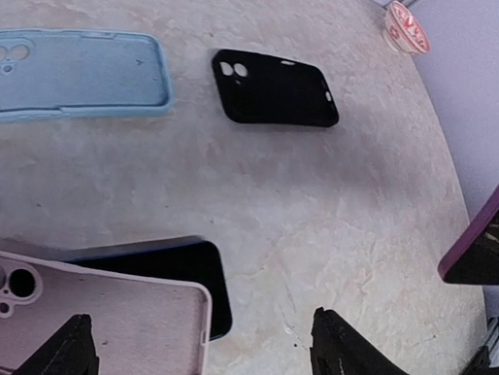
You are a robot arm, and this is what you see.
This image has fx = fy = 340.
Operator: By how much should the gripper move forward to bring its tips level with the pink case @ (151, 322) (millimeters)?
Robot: 71
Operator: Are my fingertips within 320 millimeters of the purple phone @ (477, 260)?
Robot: yes
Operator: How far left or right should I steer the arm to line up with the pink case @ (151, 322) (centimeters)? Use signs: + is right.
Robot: -3.0
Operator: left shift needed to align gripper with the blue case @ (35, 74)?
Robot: yes
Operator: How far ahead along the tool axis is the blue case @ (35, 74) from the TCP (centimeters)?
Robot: 17.3
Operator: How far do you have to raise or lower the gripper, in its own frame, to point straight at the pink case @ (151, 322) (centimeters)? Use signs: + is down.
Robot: 8.9
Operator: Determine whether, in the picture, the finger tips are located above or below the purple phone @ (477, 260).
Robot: below
